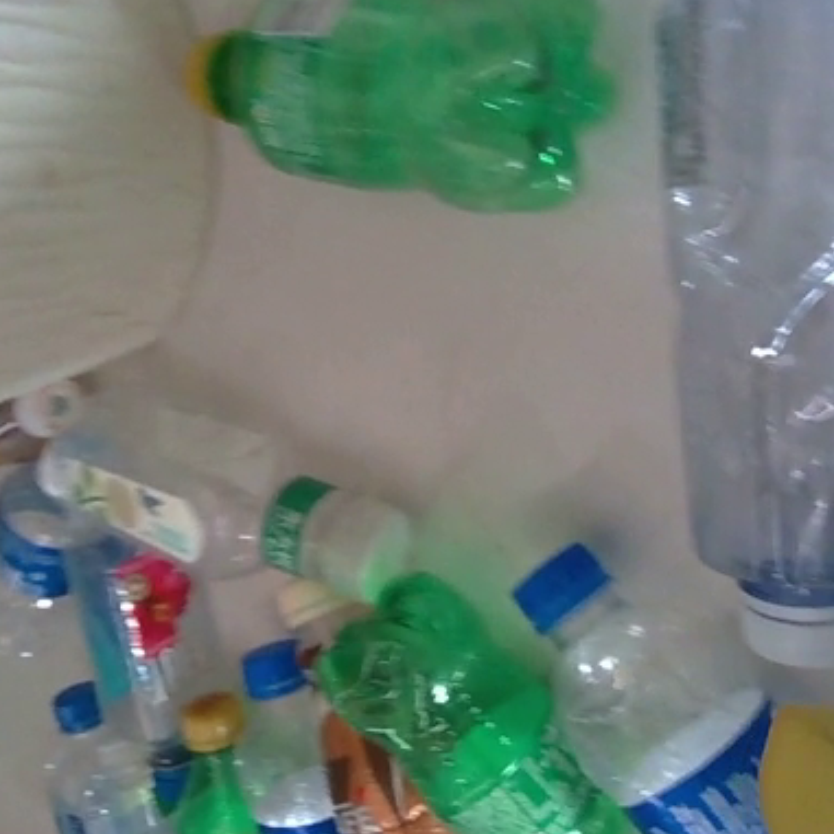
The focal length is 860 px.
> If this photo were mirrored horizontally, would the Pocari bottle at (659,705) appear to the left or right of the green bottle at (377,86)?
left
> To hold on to the Pocari bottle at (659,705) with a single half-width crop, which side should I cut away, right or left?
left
> If a report wrongly lists one of the cap at (572,578) or the green bottle at (377,86) as the larger, which one does it list?
the cap
> If the green bottle at (377,86) and the cap at (572,578) swapped places, which way would the green bottle at (377,86) have to move across the image, right or left?
right
> Is the arm less likely to bump nearby things while moving the green bottle at (377,86) than while moving the cap at (572,578)?
no
> Looking from the bottom of the picture upward, is the Pocari bottle at (659,705) seen earlier than the cap at (572,578)?
yes
